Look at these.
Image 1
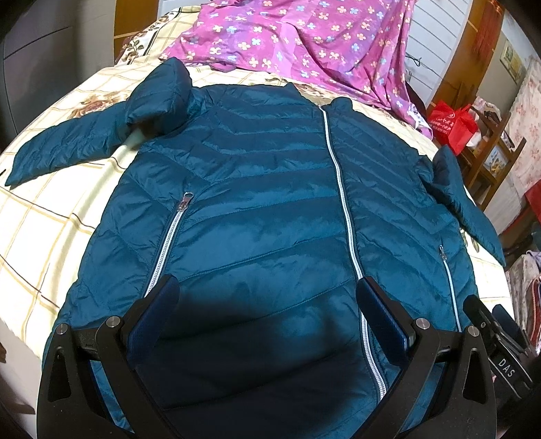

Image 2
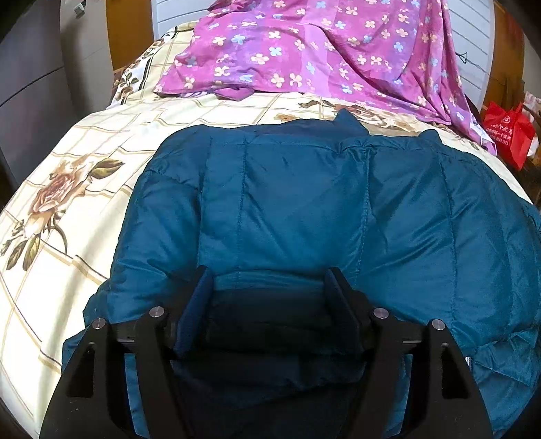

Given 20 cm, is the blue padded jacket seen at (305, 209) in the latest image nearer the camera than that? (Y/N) Y.
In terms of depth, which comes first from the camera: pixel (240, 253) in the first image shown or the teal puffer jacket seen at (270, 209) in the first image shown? pixel (240, 253) in the first image shown
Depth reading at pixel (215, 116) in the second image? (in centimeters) 34.0
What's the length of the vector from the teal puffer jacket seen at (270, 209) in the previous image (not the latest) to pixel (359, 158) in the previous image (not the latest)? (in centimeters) 21.6
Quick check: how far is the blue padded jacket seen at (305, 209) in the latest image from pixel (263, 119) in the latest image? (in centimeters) 27.8
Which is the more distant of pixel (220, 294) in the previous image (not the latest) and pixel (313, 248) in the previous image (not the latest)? pixel (313, 248) in the previous image (not the latest)
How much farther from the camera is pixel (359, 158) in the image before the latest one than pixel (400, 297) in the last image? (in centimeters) 23.5
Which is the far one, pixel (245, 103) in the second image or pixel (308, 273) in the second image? pixel (245, 103) in the second image
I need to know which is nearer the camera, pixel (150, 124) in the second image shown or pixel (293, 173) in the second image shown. pixel (293, 173) in the second image shown
